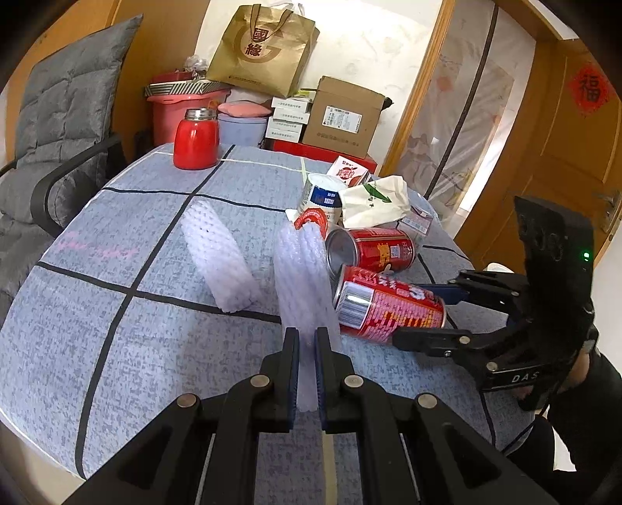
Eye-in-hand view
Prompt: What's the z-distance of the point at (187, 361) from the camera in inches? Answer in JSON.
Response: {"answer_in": 5.2}

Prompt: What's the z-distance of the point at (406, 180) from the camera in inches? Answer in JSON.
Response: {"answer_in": 50.4}

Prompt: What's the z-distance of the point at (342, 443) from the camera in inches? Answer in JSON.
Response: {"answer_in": 4.6}

